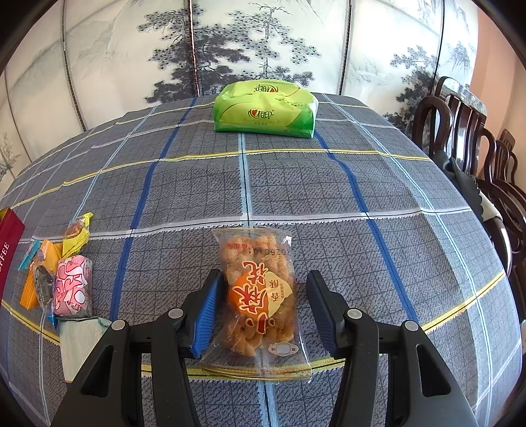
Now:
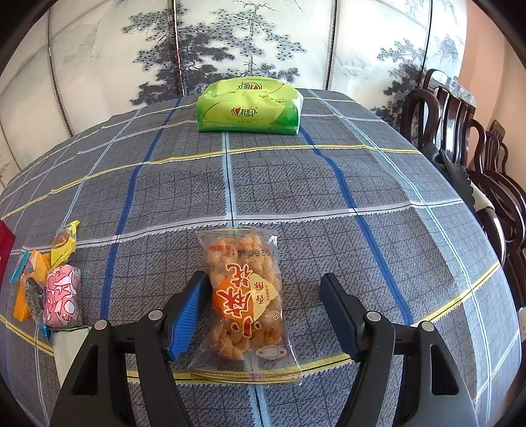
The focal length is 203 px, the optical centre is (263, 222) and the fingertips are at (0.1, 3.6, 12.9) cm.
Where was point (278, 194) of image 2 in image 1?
[293, 196]
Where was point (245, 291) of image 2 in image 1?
[260, 288]
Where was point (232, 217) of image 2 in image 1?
[248, 218]
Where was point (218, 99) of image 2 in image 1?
[235, 100]
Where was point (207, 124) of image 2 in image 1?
[224, 125]
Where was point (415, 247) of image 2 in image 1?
[423, 252]
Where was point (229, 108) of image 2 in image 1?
[246, 109]
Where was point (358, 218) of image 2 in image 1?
[370, 222]
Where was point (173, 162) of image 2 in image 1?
[189, 160]
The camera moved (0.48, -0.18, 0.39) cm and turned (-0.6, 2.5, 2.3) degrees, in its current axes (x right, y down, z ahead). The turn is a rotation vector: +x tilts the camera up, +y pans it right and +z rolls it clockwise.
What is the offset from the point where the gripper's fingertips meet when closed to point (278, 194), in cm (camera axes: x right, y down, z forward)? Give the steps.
In image 1: (293, 196)
Lens distortion: small
Corrected for the turn = (293, 196) rotated by (0.6, -2.5, -2.3) degrees = (283, 193)
Shift in x = 283 − 278 = 5 px, too small to triangulate
Depth by eye ≈ 17.1 cm
Right of the camera = (x − centre x) × depth / focal length = (278 − 263) × 17.1 / 203 = 1.3 cm
Down from the camera = (y − centre y) × depth / focal length = (194 − 222) × 17.1 / 203 = -2.4 cm
Offset = (right, down, depth) − fingertips = (1.3, -2.4, 17.1) − (0.1, 3.6, 12.9) = (1.2, -6.0, 4.2) cm
If I closed now, would that point be between the fingertips? no
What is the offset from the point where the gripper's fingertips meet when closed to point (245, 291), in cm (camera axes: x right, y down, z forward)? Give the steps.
In image 1: (260, 288)
Lens distortion: small
Corrected for the turn = (260, 288) rotated by (0.6, -2.5, -2.3) degrees = (254, 286)
Shift in x = 254 − 245 = 9 px, too small to triangulate
Depth by eye ≈ 9.9 cm
Right of the camera ≈ -1.0 cm
Down from the camera ≈ 3.5 cm
Offset = (right, down, depth) − fingertips = (-1.0, 3.5, 9.9) − (0.1, 3.6, 12.9) = (-1.1, -0.1, -3.0) cm
If I closed now, would that point be between the fingertips? maybe
